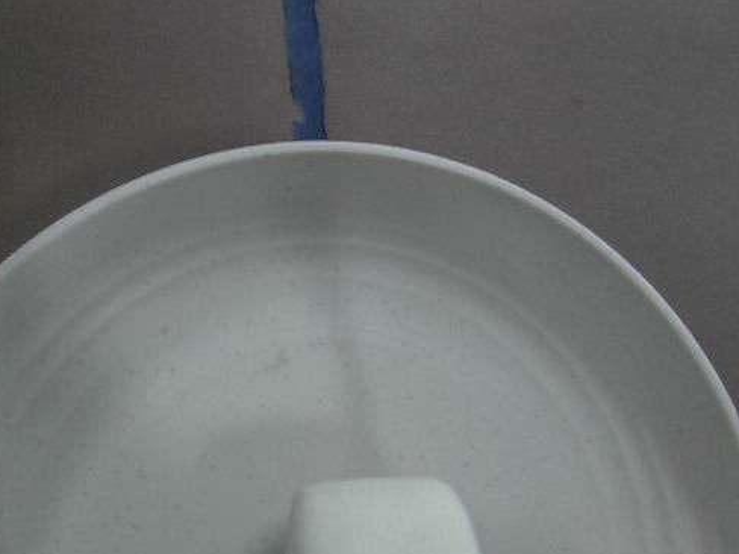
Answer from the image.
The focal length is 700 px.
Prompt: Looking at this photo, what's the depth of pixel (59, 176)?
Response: 17.3cm

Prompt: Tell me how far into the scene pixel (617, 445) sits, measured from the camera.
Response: 18.2cm

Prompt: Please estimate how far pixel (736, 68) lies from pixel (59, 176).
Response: 20.1cm

